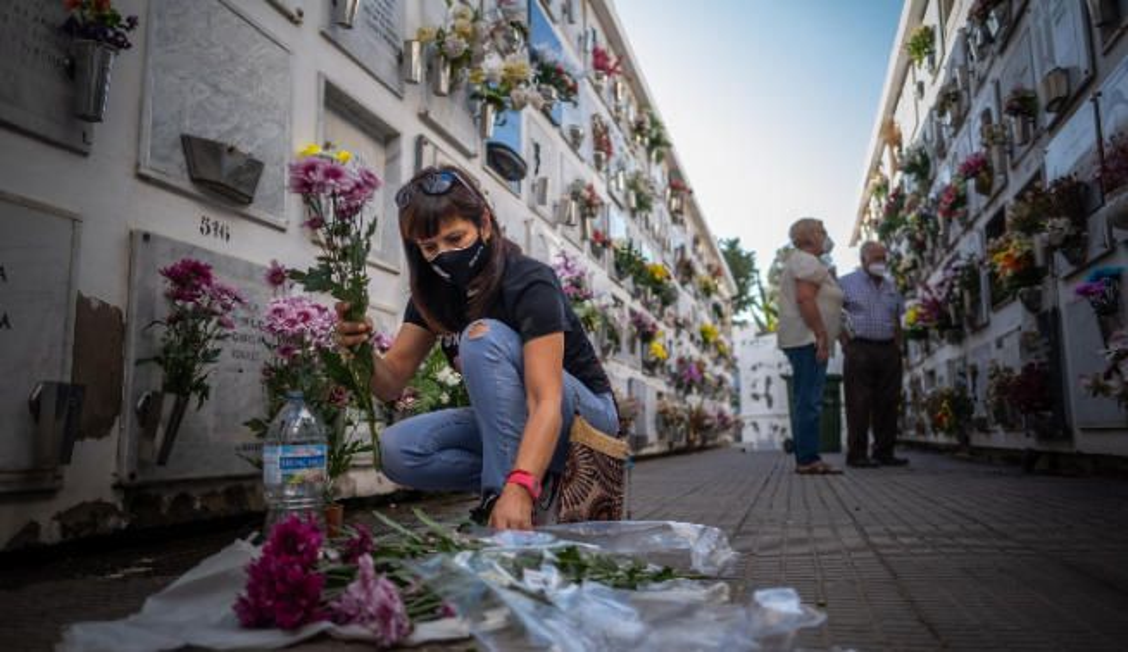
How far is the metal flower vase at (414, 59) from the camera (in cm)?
691.8
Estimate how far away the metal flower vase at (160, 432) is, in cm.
370.3
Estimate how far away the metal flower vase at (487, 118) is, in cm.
855.5
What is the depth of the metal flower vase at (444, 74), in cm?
730.5
